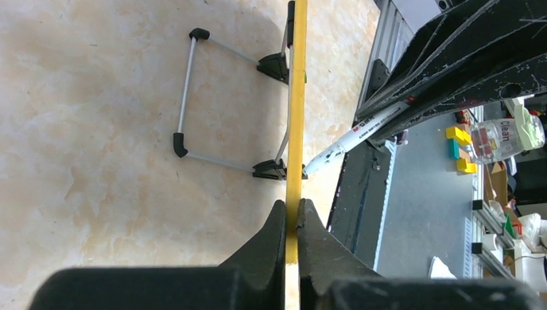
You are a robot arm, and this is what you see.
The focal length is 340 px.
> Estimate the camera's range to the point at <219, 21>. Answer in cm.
Approximately 44.1 cm
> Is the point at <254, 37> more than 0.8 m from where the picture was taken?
No
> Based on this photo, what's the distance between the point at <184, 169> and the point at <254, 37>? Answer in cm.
Approximately 21.9 cm
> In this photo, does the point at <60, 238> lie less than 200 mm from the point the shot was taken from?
No
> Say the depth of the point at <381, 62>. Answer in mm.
Approximately 696 mm
